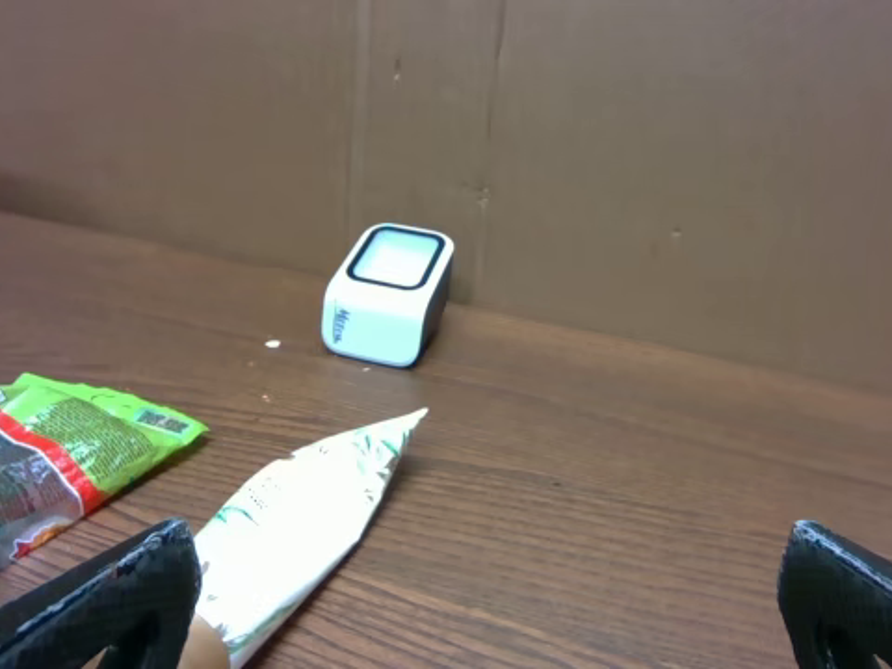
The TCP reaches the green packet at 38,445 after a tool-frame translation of 0.247 m to the left, 0.121 m down and 0.199 m forward.
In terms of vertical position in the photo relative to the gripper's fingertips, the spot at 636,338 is further up.
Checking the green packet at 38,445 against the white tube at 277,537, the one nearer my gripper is the white tube.
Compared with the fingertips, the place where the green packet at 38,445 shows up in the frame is higher.
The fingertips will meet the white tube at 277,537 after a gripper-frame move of 0.101 m to the left, 0.139 m down and 0.149 m forward.
